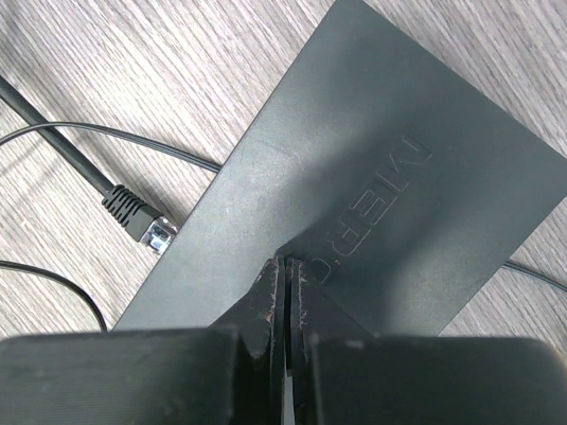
d(pixel [324, 45], pixel [516, 111]) (cm): 8
pixel [270, 159] / pixel [12, 245] distance (cm): 14
pixel [270, 159] camera depth (cm): 14
